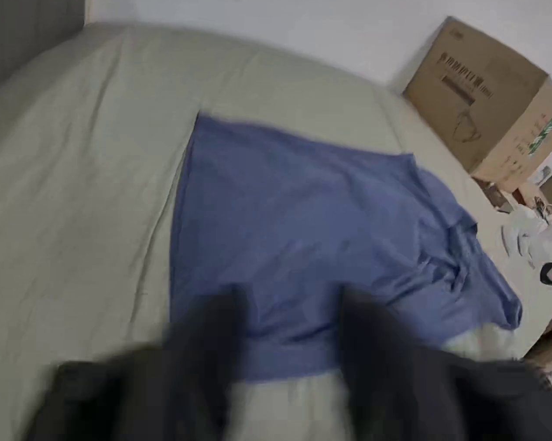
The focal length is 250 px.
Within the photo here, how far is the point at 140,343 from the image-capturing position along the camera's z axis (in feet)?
0.644

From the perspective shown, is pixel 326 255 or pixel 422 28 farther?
pixel 422 28

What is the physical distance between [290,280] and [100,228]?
22.8 cm

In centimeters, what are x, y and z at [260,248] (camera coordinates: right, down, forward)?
(-1.8, 3.4, 29.6)

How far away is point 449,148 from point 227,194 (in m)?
0.935

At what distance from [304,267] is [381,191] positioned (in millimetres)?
233

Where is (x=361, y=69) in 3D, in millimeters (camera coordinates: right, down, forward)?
(389, -679, 937)

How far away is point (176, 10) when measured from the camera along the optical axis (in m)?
0.638

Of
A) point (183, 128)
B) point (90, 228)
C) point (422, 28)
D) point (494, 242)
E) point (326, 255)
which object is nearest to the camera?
point (90, 228)

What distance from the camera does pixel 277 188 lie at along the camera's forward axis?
36.0 cm

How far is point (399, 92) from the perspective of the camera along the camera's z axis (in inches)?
41.24

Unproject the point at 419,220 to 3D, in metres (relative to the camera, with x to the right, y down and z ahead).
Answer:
(0.269, 0.007, 0.420)

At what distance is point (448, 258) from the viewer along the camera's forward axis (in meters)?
0.385

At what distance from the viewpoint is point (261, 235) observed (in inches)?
12.07

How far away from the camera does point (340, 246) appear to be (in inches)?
13.12

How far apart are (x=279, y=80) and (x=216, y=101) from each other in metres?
0.248

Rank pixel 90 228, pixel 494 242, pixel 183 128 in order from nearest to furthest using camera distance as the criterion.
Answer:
1. pixel 90 228
2. pixel 183 128
3. pixel 494 242

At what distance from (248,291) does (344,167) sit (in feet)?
0.952

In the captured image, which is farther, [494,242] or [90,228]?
[494,242]

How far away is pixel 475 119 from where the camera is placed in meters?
0.675

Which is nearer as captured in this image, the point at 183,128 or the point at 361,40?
the point at 183,128

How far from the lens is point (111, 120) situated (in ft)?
1.085

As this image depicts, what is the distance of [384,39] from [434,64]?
279 millimetres
